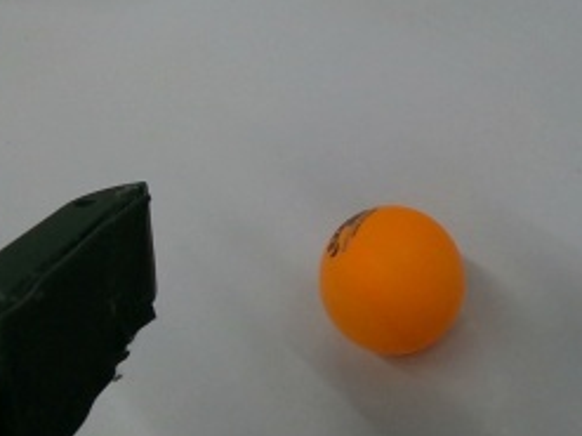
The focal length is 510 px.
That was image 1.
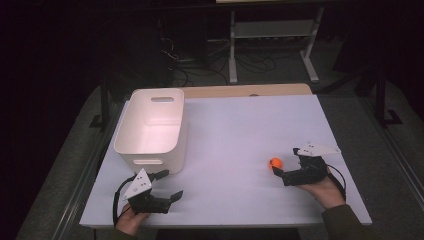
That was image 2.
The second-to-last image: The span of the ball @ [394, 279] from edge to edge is 4 centimetres.
